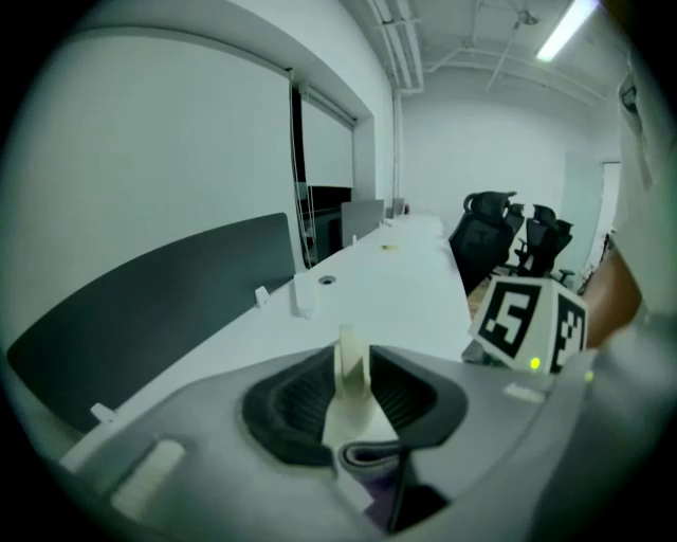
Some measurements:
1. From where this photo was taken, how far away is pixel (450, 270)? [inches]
25.9 inches
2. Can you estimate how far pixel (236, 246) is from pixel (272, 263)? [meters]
0.135 meters
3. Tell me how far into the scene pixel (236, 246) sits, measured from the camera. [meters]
0.362 meters
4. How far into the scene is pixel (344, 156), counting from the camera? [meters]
1.238 meters
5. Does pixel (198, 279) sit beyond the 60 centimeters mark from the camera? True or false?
false
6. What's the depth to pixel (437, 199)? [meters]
2.328 meters
